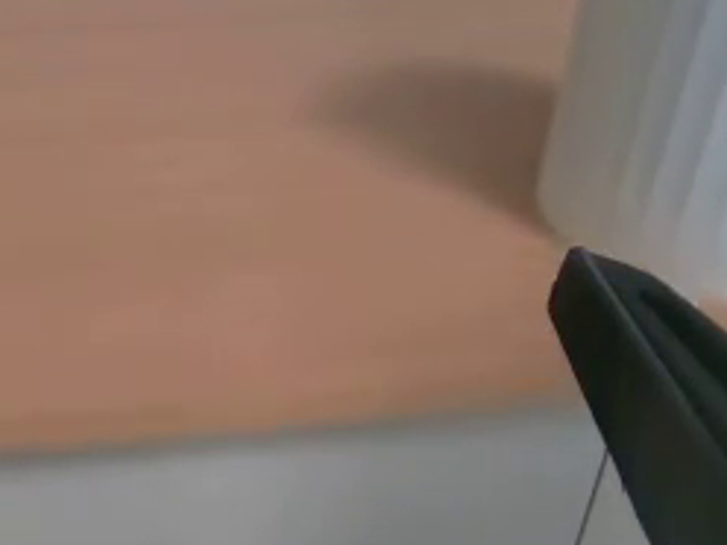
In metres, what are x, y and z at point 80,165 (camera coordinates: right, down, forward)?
(-0.147, -0.057, 0.487)

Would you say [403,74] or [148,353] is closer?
[148,353]

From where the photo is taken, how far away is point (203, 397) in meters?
0.341

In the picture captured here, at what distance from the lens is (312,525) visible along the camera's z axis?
0.389 m

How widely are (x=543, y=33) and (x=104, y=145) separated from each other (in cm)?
35.2

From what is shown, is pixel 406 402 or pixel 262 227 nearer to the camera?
pixel 406 402

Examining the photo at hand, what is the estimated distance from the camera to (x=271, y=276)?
0.412m

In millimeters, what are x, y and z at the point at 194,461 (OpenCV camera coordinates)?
(-60, 68, 340)

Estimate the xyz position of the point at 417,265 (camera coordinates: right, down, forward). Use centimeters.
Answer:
(2.1, -0.3, 43.3)

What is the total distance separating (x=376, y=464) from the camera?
0.369 m

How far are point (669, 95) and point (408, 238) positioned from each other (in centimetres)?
11.9

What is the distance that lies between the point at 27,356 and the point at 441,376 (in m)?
0.155

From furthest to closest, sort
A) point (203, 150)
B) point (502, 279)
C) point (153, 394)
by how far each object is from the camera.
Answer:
point (203, 150) → point (502, 279) → point (153, 394)

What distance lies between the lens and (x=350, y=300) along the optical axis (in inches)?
15.84

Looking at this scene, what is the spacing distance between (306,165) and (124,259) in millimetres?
130

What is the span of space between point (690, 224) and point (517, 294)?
0.221 ft

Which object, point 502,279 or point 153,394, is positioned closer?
point 153,394

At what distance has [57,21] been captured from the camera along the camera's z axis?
2.268ft

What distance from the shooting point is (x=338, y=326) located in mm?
385

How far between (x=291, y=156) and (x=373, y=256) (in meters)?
0.108

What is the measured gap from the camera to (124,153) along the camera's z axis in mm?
505

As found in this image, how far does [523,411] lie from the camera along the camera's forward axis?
370 mm

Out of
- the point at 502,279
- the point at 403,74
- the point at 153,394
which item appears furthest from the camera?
the point at 403,74
